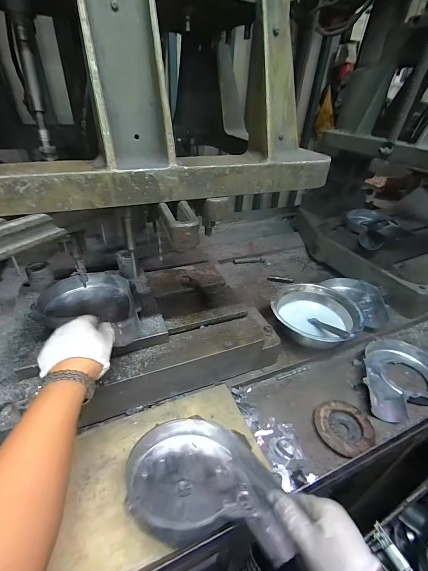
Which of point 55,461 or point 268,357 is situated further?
point 268,357

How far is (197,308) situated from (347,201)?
2.589ft

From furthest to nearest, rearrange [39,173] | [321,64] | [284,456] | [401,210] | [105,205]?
[321,64] > [401,210] > [284,456] > [105,205] > [39,173]

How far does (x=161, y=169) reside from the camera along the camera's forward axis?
0.28 m

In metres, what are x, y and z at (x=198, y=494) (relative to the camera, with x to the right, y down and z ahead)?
(-0.018, 0.248, 0.332)

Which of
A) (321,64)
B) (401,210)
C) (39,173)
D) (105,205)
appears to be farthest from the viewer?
(321,64)

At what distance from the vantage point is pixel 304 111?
1.46 m

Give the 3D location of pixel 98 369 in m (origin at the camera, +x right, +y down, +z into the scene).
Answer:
(-0.142, 0.103, 0.345)

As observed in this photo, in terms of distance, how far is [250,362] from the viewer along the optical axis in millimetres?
530

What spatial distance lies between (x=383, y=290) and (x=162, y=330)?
613mm

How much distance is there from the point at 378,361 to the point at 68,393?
1.997 feet

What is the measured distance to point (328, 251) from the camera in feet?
2.95

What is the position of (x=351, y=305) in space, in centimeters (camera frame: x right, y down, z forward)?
(31.1, 4.4, 63.4)

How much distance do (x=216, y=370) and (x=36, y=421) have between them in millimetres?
289

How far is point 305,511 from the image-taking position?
0.973ft

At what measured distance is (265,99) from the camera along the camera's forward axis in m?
0.31

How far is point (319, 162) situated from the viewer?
0.35 meters

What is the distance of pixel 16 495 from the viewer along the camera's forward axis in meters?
0.22

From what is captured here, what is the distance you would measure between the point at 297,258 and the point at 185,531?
84.5cm

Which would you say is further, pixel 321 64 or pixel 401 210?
pixel 321 64

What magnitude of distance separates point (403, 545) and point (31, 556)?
804mm

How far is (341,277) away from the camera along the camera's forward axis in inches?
33.25

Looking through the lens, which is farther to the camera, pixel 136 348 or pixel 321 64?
pixel 321 64
